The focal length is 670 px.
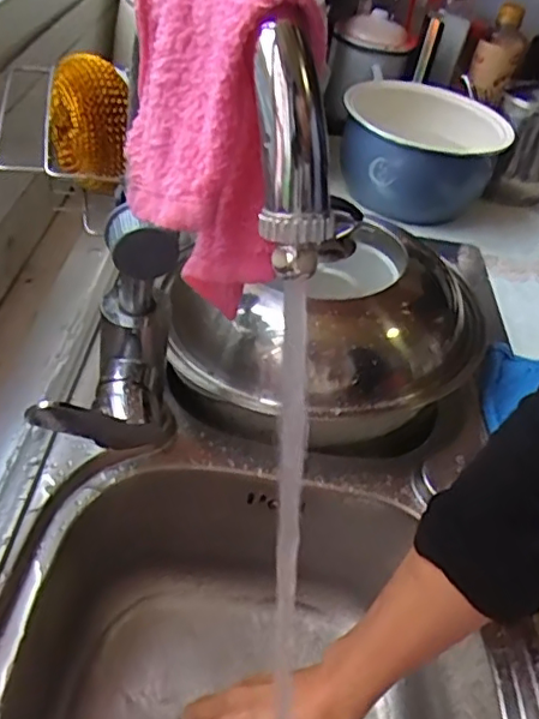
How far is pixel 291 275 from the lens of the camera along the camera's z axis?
0.774ft

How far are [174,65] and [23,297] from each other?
40.1cm

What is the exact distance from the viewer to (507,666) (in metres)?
0.447

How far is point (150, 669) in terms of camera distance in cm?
56.0

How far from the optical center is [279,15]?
0.215 m

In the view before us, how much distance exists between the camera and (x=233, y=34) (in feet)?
0.699

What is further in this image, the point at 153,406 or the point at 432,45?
the point at 432,45

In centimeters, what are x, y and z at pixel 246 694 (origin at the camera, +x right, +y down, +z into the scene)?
(-1.6, 23.2, 48.0)

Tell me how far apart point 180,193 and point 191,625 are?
44.3 centimetres

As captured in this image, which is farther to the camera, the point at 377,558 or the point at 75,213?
the point at 75,213

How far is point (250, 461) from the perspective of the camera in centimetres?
53.9

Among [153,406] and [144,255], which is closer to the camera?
[144,255]

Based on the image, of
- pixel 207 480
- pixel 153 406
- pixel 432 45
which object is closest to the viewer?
pixel 153 406

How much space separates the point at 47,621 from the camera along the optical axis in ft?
1.753

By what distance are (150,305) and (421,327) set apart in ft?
0.852

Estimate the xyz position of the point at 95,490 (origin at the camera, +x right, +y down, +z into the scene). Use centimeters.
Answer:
(-12.7, 9.5, 49.5)

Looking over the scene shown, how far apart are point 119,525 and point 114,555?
37 mm

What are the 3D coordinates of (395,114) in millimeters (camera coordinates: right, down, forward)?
(179, -349, 944)

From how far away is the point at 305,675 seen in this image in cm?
46.7

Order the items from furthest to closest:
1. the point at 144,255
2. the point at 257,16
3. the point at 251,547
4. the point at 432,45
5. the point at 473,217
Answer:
1. the point at 432,45
2. the point at 473,217
3. the point at 251,547
4. the point at 144,255
5. the point at 257,16

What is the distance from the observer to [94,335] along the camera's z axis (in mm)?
591

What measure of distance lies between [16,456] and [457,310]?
0.404 metres

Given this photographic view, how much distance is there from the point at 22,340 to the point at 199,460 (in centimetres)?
18.7
